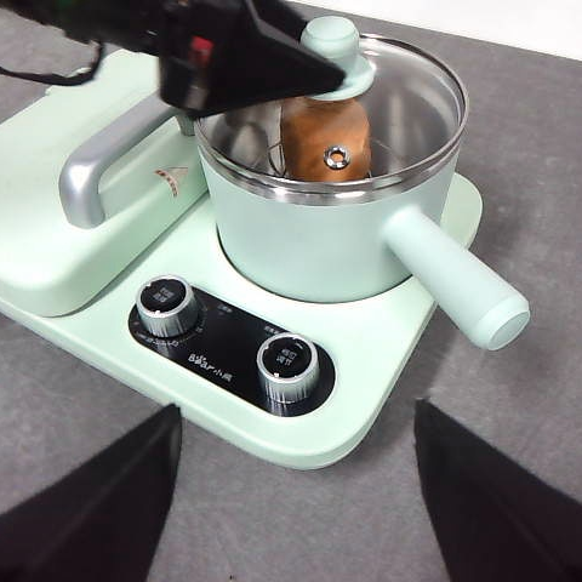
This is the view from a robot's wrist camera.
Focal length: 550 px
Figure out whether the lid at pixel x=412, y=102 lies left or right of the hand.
right
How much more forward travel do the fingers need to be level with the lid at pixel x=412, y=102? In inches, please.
10.3 in
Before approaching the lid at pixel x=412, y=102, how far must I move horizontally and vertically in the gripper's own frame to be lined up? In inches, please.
right: 2.9 in / up: 2.2 in
